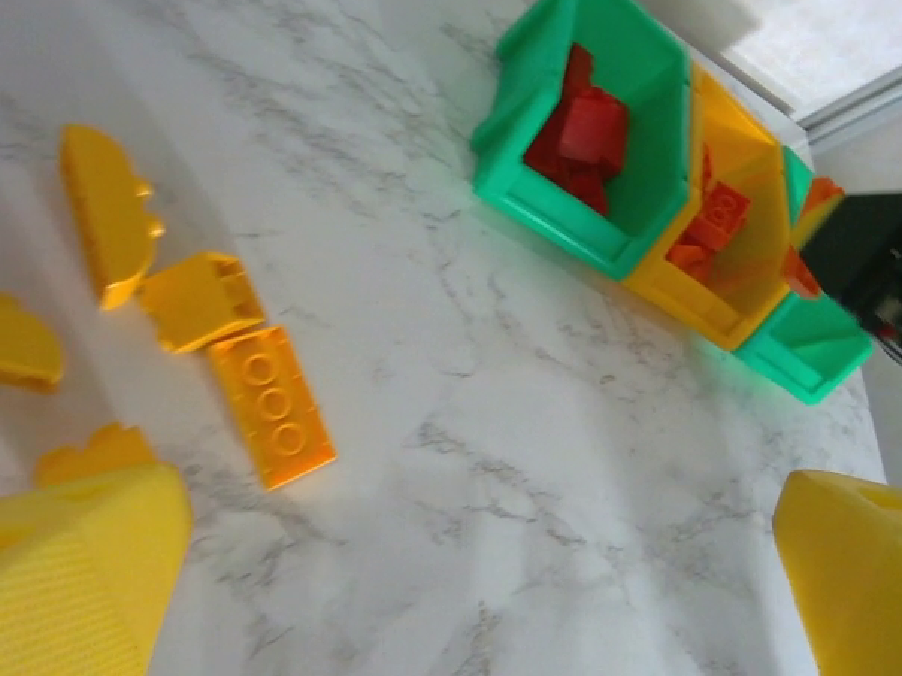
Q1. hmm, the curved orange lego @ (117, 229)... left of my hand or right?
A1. left

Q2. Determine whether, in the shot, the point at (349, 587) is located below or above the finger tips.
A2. below

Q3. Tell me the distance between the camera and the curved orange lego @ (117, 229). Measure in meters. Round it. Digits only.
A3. 0.21

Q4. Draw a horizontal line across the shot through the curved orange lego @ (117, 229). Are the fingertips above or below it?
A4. below

